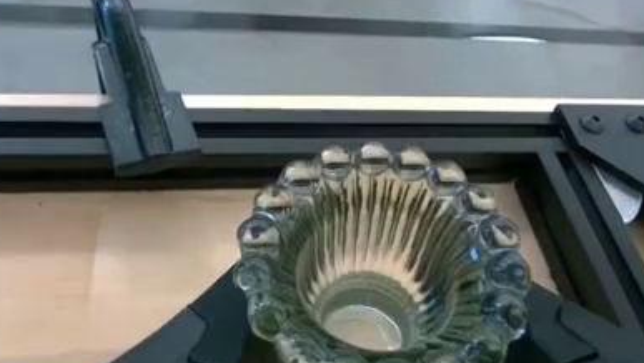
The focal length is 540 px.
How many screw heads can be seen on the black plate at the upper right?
Two screw heads can be seen on it.
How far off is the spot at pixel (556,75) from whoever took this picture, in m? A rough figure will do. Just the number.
1.6
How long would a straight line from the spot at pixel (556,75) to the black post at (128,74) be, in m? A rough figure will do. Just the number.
1.7
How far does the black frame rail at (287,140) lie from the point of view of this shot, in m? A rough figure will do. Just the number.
0.2
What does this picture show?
It shows a clear, ribbed glass holder between black gripper parts, in front of a black frame and a pale wood-coloured surface.
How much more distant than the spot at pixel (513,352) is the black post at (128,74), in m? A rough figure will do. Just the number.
0.1
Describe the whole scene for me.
A clear glass holder with a ribbed inside and a beaded rim sits at the front, with black gripper parts on either side of it. Behind it are a pale wood-coloured surface and a black frame with a plate at its right corner. A black angled part stands at the upper left, in front of a grey surface.
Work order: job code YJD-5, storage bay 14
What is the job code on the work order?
The job code is YJD-5.
